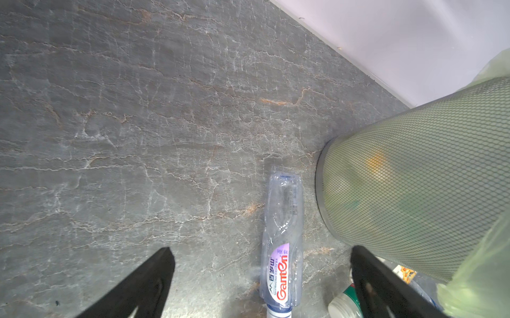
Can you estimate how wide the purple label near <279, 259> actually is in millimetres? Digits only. 27
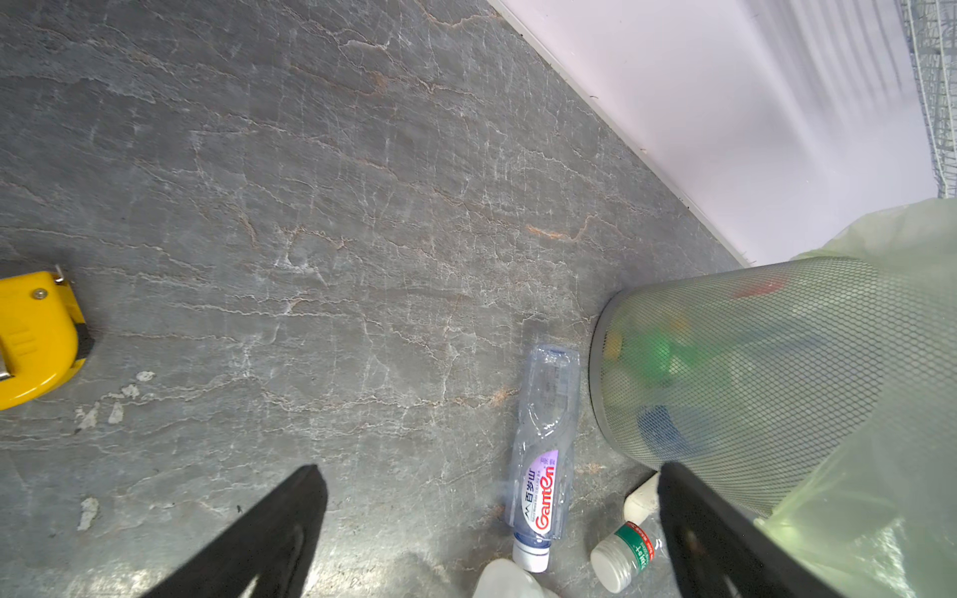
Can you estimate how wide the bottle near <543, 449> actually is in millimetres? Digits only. 54
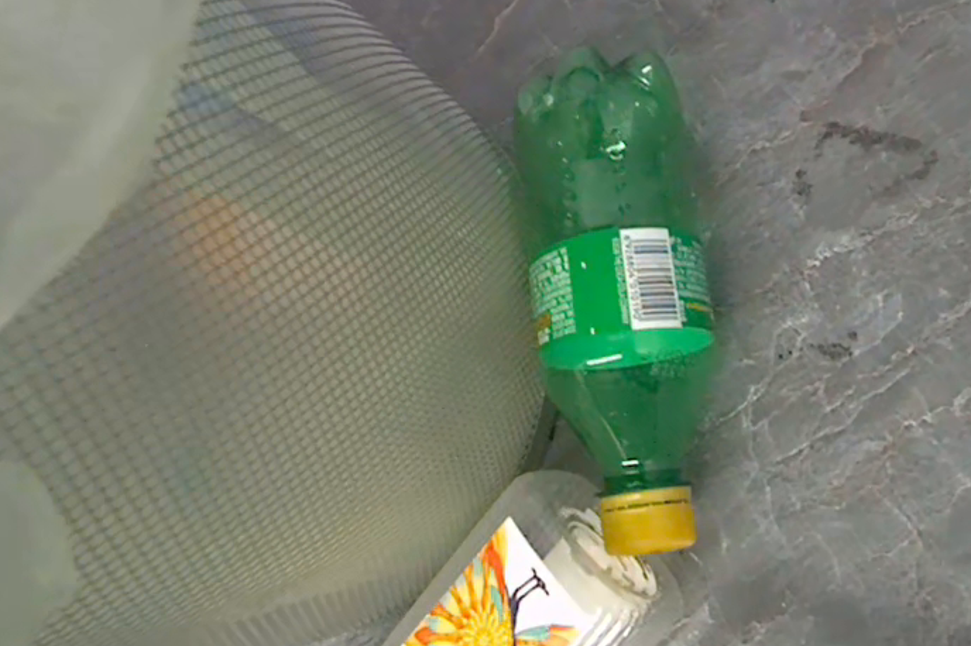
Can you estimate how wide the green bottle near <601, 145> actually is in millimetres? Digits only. 58
